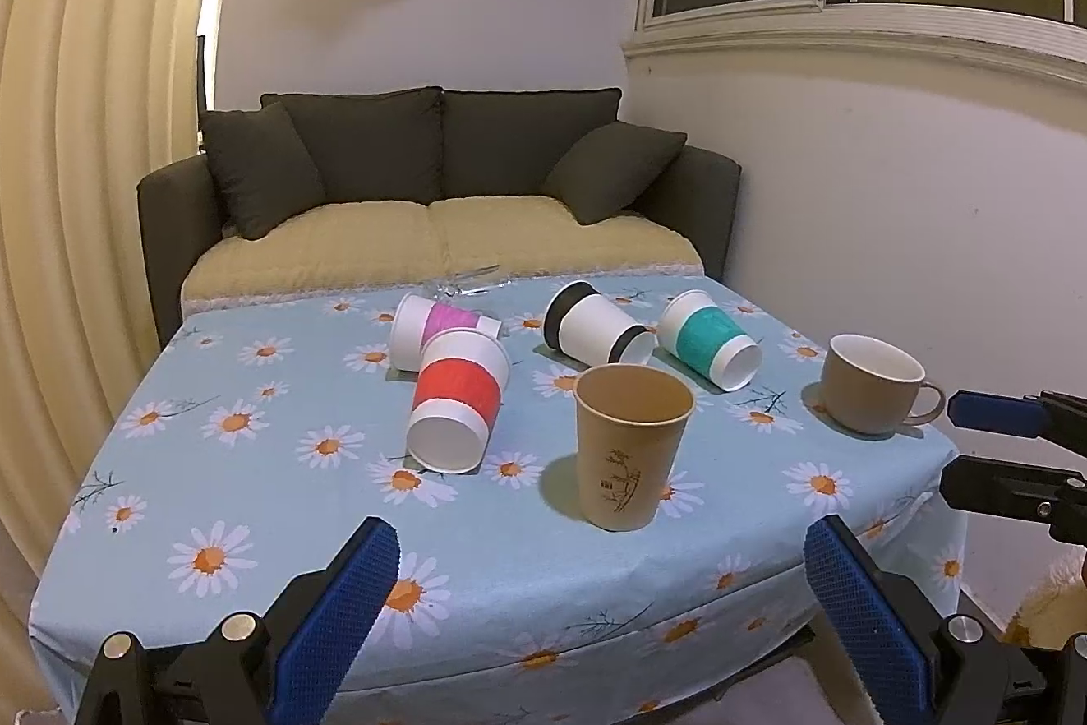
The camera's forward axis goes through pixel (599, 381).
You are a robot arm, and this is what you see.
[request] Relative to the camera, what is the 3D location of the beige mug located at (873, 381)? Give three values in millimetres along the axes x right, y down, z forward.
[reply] 232, 0, 396
